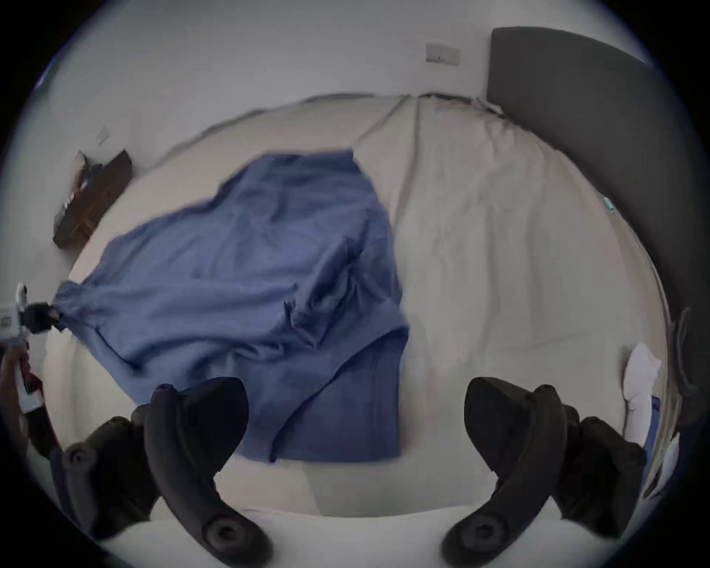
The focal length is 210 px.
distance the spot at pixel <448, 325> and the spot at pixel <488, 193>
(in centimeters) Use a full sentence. Going straight from the spot at pixel <448, 325> to the spot at pixel <488, 193> covers 19.4cm.
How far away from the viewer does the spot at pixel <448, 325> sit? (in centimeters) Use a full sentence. The estimated depth of the spot at pixel <448, 325> from the camera is 13.4cm.
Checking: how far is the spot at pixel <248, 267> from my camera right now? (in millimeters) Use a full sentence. The estimated depth of the spot at pixel <248, 267> from the camera is 180mm.
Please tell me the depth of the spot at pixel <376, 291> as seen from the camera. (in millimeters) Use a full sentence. The camera sees the spot at pixel <376, 291> at a depth of 151mm.
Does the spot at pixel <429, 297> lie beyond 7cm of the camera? Yes.
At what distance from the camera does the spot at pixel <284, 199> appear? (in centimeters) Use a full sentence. Seen from the camera, the spot at pixel <284, 199> lies at a depth of 23.5cm.
